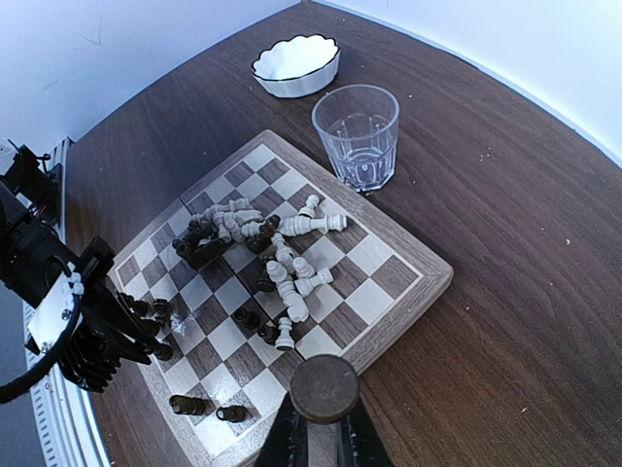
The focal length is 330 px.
Input: Identify whichever of point (x=503, y=437) and point (x=245, y=224) lies farther from the camera.
Output: Point (x=245, y=224).
Input: Depth estimate for point (x=498, y=394), please.
Output: Around 225 mm.
Input: From where the camera is, is point (x=550, y=400) the more distant one compared to point (x=259, y=51)?
Output: Nope.
Input: Can you tell how far point (x=430, y=363) is from the camera?
Output: Around 254 mm.
